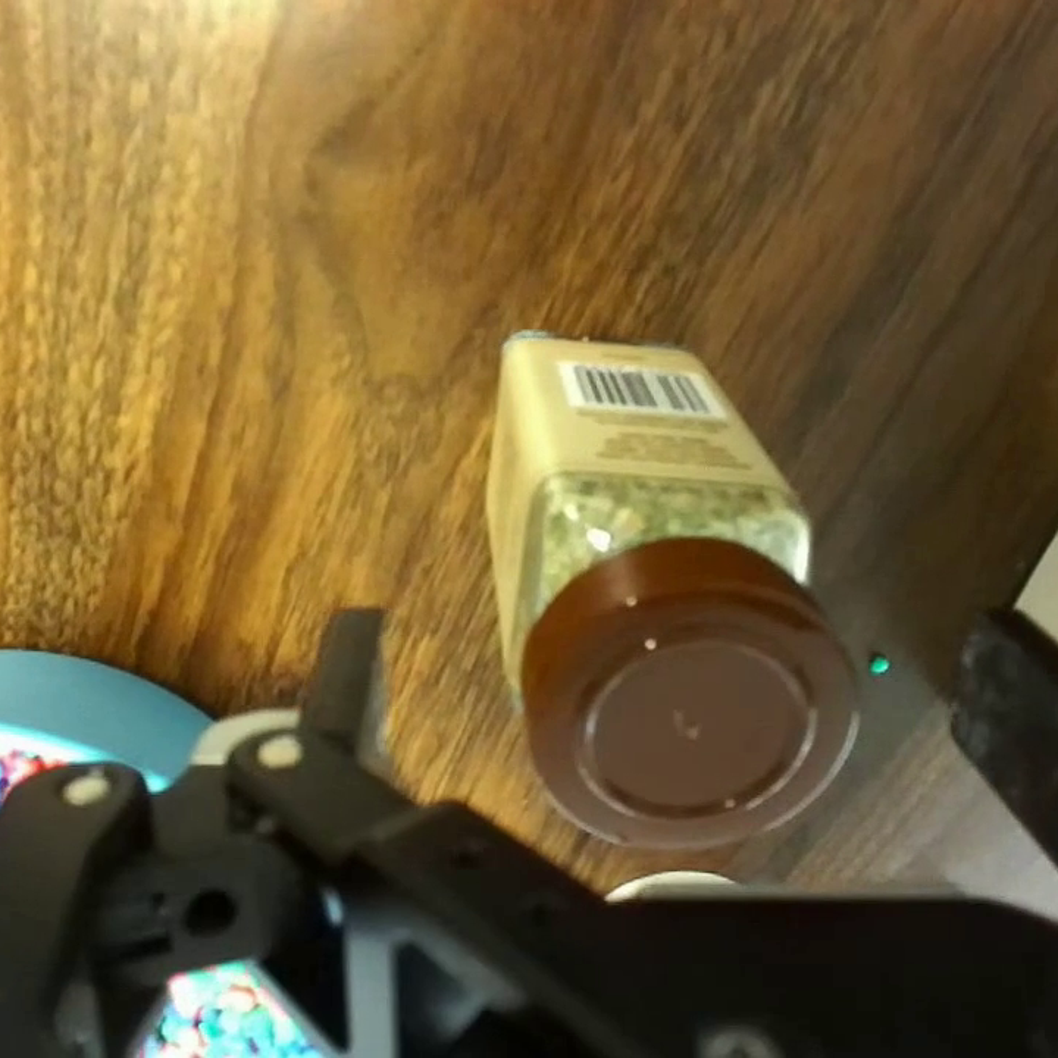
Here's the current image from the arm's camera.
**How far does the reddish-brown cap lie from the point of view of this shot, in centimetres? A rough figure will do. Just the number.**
14

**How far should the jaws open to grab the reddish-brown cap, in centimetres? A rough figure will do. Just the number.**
4

